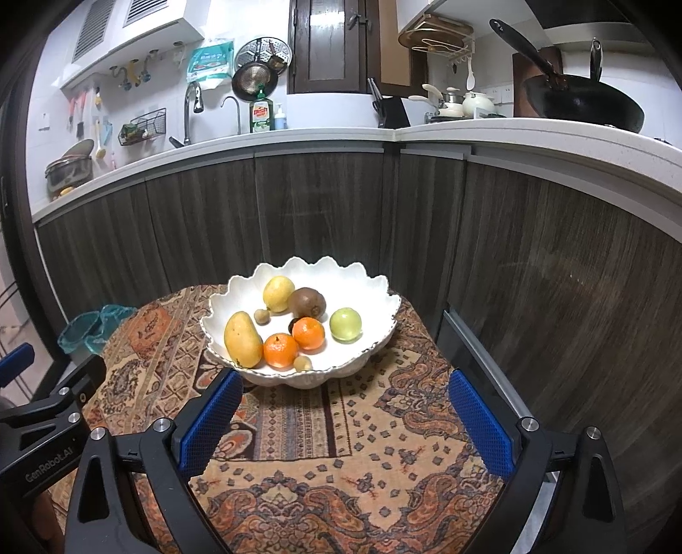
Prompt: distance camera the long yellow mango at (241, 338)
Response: 12.2 inches

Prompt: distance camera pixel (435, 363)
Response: 13.4 inches

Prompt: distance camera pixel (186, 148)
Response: 23.6 inches

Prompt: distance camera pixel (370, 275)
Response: 37.1 inches

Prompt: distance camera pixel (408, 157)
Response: 25.4 inches

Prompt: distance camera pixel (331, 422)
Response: 10.6 inches

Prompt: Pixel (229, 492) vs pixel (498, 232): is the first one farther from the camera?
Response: no

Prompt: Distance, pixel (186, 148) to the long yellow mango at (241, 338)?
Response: 26.3 inches

